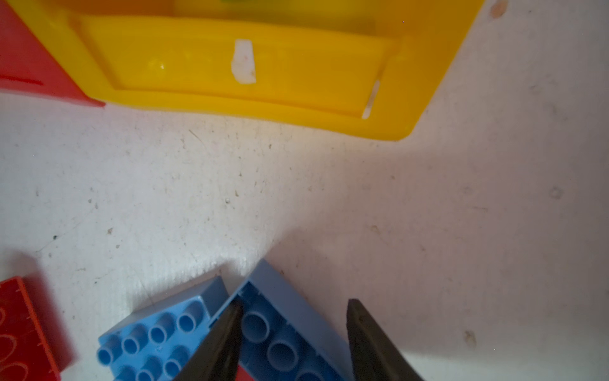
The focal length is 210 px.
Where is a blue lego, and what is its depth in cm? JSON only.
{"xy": [149, 345], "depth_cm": 10.7}
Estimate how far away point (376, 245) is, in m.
0.103
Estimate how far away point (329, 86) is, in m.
0.065
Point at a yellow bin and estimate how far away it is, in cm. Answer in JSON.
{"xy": [337, 65], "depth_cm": 6.0}
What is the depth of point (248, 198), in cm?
11.1
